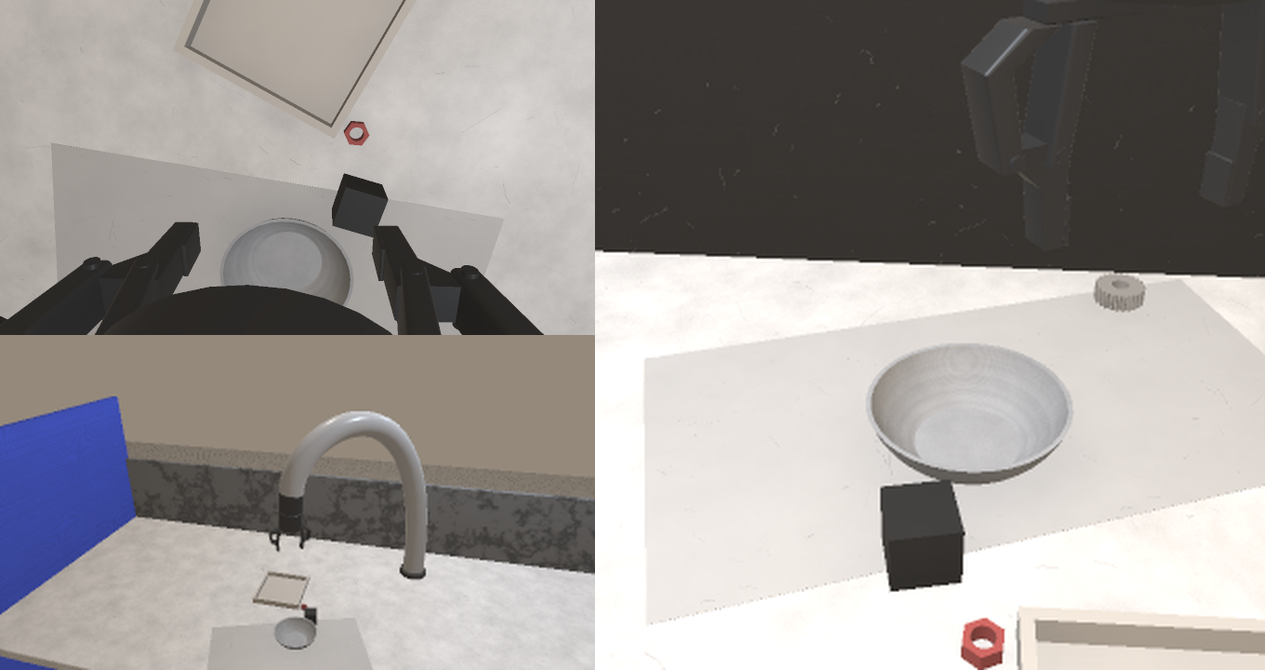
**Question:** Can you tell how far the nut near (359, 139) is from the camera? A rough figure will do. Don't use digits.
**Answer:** Three hundred forty-five millimetres.

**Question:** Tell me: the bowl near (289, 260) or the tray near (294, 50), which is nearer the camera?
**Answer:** The tray.

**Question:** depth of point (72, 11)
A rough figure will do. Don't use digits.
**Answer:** Three hundred thirty-five millimetres.

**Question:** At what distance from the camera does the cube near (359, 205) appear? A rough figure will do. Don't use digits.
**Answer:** Three hundred thirty-two millimetres.

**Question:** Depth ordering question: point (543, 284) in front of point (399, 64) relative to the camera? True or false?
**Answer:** False.

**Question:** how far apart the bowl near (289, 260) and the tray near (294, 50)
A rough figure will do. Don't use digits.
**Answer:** Two hundred millimetres.

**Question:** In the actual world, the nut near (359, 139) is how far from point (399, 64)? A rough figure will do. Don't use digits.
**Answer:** Seventy-three millimetres.

